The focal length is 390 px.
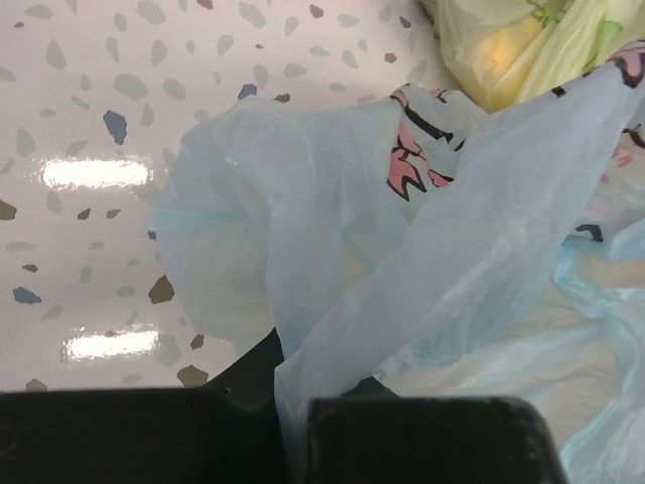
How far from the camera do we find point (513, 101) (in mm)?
273

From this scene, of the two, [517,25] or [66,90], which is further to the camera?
[517,25]

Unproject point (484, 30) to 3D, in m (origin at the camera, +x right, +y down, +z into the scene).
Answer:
(0.106, -0.146, 0.265)

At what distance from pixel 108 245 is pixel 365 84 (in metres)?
0.216

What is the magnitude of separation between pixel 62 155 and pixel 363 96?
0.686 ft

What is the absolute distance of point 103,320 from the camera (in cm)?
25.4

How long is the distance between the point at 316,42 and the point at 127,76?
0.133 m

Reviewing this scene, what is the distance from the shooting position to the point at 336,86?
0.293m

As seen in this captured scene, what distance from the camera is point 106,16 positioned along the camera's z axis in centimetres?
24.6

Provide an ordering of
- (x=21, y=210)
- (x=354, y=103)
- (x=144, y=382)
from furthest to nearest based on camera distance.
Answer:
(x=354, y=103), (x=144, y=382), (x=21, y=210)

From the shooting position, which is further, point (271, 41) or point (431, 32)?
point (431, 32)

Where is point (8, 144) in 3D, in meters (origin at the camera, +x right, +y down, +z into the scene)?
(-0.193, -0.060, 0.234)

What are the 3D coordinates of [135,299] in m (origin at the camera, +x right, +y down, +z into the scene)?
(-0.129, 0.036, 0.259)

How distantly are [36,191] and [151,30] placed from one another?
125 millimetres

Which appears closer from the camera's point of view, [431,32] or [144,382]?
[144,382]

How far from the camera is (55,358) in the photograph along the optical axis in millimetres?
247

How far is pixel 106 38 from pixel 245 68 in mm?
87

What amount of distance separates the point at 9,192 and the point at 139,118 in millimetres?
88

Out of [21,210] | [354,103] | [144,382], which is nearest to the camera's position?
[21,210]

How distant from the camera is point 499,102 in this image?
0.280m

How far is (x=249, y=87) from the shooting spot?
0.274 meters

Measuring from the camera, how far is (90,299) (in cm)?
25.1

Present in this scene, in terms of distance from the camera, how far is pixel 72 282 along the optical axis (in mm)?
248
